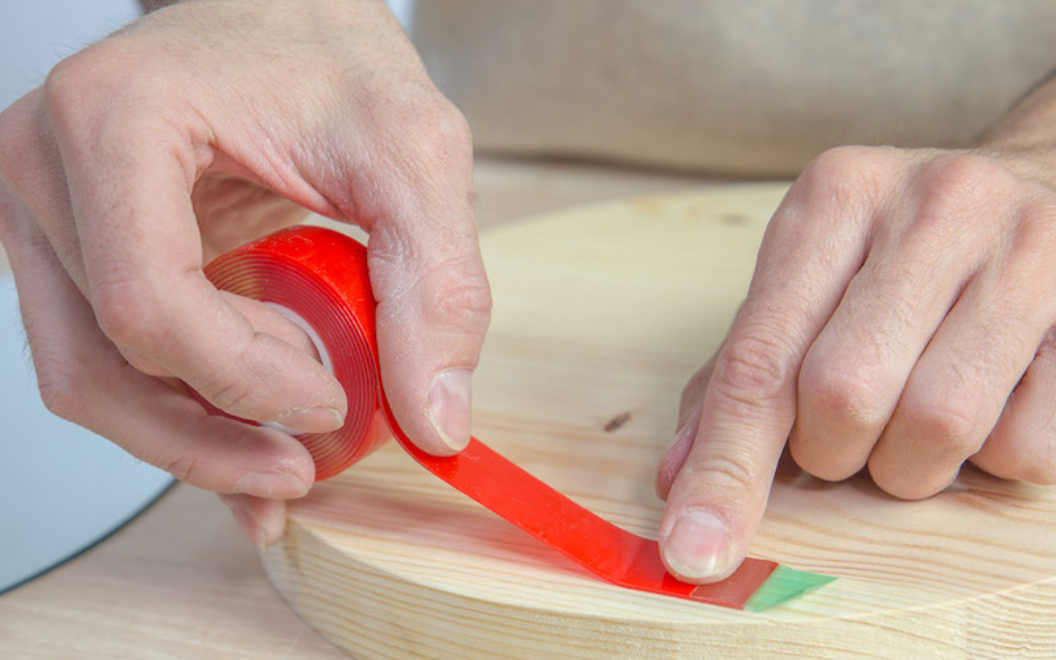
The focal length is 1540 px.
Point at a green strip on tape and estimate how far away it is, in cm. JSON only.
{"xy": [784, 588], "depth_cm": 29.1}
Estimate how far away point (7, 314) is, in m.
0.355
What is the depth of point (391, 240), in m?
0.302
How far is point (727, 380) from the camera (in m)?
0.310
